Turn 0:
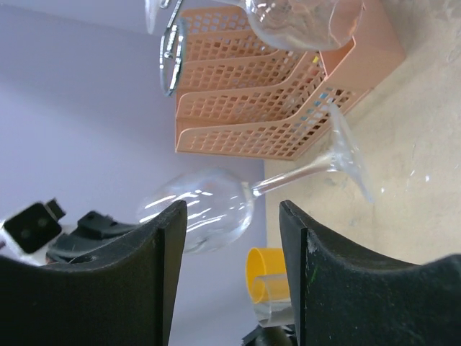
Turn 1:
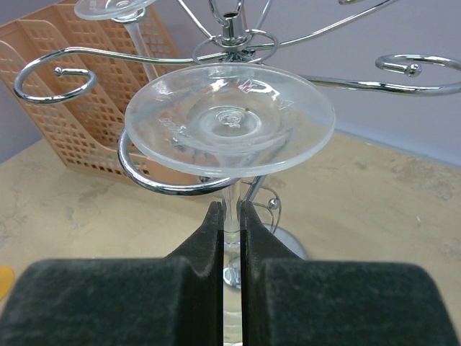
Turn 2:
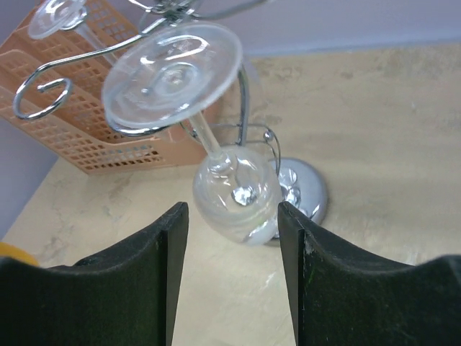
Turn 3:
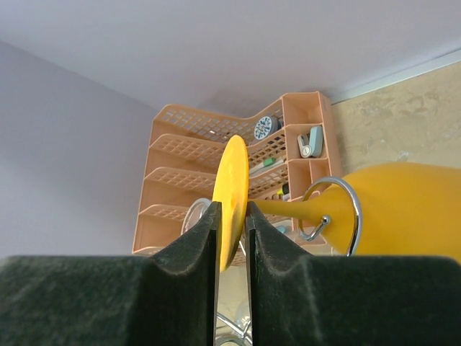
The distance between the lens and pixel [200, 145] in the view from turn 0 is 22.1in.
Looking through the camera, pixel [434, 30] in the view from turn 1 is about 16.7in away.
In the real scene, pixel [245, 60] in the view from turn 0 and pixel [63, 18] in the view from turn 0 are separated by 21.3in, point to point.
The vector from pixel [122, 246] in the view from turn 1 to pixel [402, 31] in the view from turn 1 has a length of 22.5in.
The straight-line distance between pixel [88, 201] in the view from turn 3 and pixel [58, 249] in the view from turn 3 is 5.1in.
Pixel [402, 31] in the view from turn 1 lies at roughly 17.6in from the camera.
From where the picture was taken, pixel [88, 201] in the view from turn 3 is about 28.1in away.
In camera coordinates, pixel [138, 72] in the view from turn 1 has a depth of 25.8in.
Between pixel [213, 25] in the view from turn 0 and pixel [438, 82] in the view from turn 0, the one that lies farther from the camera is pixel [213, 25] in the view from turn 0.
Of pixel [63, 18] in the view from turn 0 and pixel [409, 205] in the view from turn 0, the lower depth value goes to pixel [409, 205] in the view from turn 0.
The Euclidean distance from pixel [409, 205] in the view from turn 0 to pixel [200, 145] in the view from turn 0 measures 14.5in.
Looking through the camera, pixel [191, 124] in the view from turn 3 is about 27.7in away.
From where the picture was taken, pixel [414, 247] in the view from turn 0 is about 14.4in away.
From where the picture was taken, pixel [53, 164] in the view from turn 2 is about 31.2in away.
